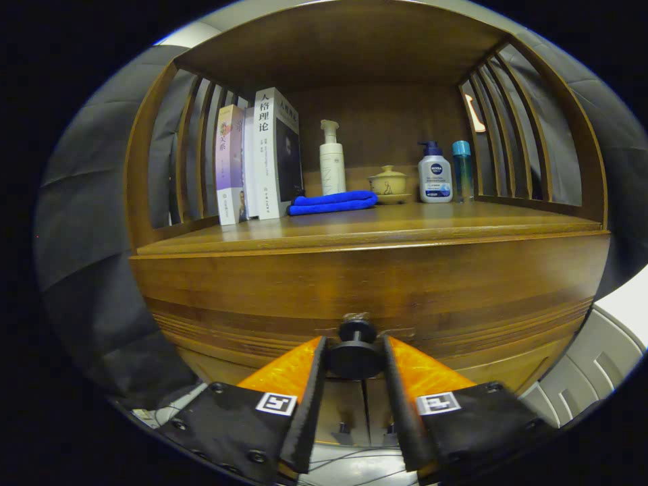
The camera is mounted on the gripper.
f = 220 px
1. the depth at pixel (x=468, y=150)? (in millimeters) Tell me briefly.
The range from the camera to pixel (x=468, y=150) is 318 millimeters.
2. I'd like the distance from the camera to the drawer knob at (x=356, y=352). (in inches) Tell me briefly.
The depth of the drawer knob at (x=356, y=352) is 4.3 inches.
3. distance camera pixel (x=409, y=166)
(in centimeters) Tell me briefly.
Pixel (x=409, y=166) is at a depth of 43.6 centimeters.
